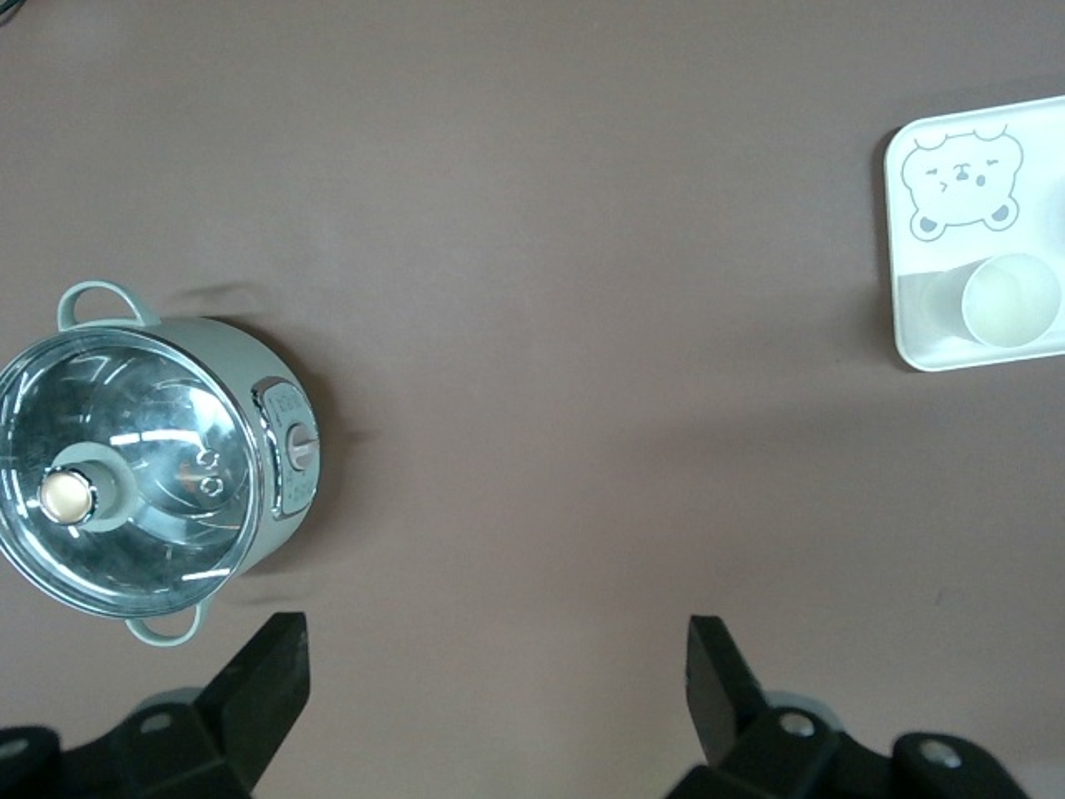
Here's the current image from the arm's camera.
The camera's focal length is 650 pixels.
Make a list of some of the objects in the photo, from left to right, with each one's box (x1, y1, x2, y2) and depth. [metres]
electric cooking pot: [0, 281, 320, 646], 0.529 m
white tray: [885, 97, 1065, 371], 0.568 m
white cup: [924, 253, 1063, 348], 0.556 m

